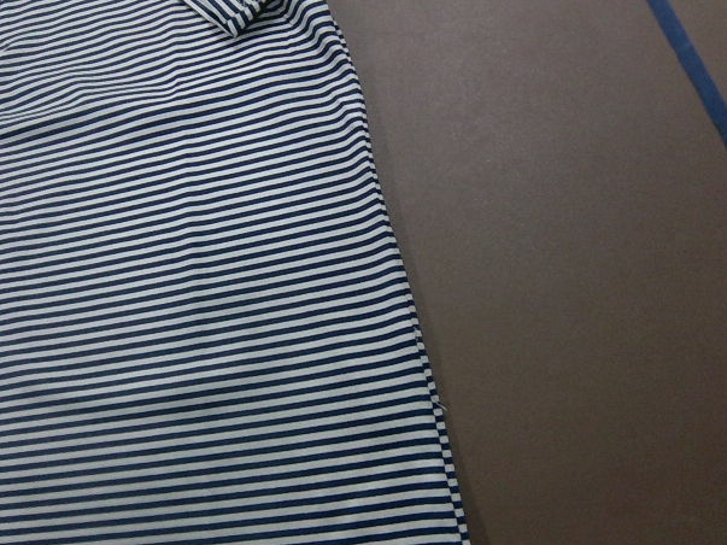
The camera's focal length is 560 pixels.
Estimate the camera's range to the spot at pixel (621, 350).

25.7 cm

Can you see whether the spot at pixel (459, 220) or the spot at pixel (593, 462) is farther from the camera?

The spot at pixel (459, 220)

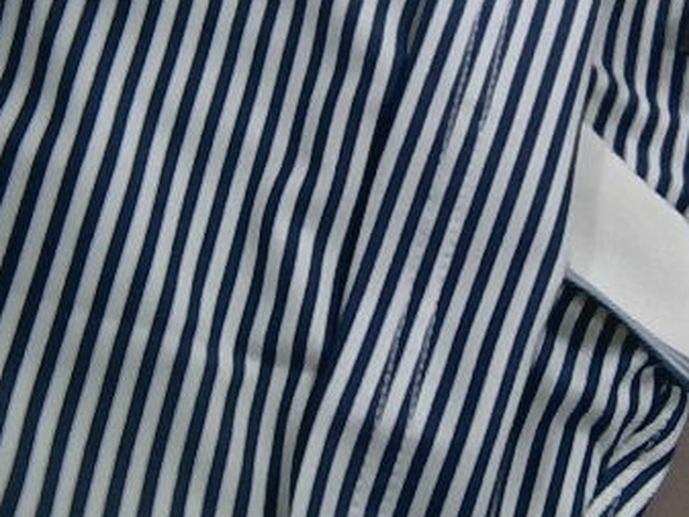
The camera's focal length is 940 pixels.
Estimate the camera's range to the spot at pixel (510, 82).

22.3 cm

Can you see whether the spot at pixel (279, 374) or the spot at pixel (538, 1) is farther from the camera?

The spot at pixel (538, 1)

